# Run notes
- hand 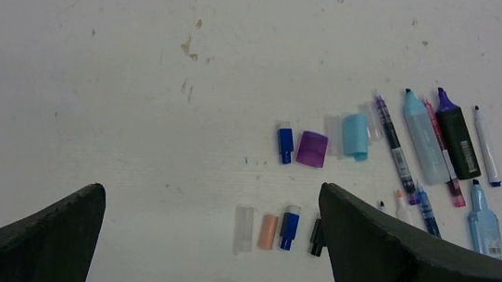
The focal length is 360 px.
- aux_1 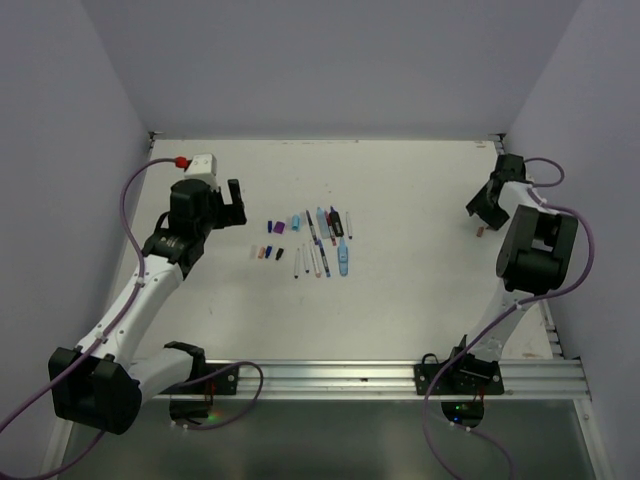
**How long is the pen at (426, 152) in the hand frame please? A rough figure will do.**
10 cm

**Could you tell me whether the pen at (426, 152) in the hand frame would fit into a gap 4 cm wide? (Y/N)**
Y

